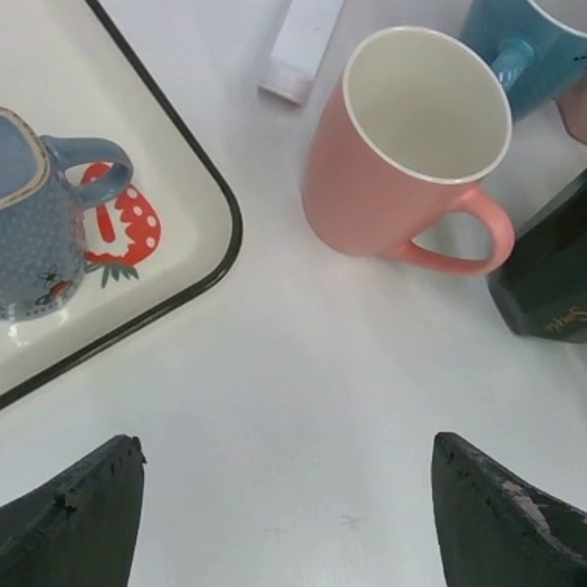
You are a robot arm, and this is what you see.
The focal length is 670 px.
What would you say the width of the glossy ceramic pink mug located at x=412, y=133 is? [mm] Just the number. 84
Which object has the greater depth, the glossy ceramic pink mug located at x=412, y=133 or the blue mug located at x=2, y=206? glossy ceramic pink mug
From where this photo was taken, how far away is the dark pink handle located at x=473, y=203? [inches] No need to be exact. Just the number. 12
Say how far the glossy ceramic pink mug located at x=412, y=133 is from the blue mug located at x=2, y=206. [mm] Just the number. 206
